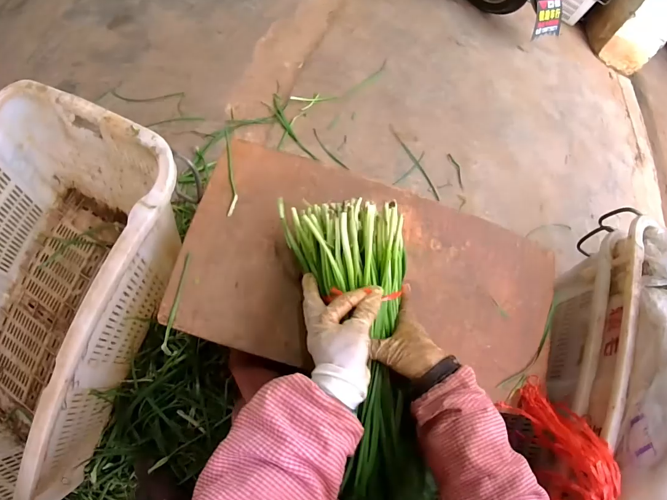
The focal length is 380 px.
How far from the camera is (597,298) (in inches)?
21.16

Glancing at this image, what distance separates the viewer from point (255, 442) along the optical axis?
0.289 m

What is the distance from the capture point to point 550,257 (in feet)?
1.964

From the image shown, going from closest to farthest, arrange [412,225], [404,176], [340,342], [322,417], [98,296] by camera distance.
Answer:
[322,417] < [340,342] < [98,296] < [412,225] < [404,176]

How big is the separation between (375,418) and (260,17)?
1259mm

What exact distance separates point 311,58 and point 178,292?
2.942 ft

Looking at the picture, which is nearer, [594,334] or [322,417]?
[322,417]

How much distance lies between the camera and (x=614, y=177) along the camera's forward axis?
1173mm

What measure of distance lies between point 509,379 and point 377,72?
0.979m

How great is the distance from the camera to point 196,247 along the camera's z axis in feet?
1.635

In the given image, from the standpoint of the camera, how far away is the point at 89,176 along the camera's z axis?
68.2 centimetres

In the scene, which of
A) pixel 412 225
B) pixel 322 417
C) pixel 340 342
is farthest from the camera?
pixel 412 225

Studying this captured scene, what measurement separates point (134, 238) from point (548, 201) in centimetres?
112.3

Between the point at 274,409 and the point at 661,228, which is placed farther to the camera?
the point at 661,228

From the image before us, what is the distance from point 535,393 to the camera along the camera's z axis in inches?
19.12

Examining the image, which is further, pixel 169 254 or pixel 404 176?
pixel 404 176

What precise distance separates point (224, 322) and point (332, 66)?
0.907 m

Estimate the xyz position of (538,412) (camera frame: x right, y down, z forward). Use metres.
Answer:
(0.296, 0.231, 0.451)

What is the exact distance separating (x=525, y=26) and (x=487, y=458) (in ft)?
6.115

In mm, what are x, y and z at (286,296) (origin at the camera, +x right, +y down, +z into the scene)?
(-62, 62, 498)

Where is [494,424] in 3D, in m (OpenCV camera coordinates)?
(0.163, 0.175, 0.326)

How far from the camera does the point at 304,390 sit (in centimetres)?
31.2

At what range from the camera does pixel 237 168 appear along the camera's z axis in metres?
0.547
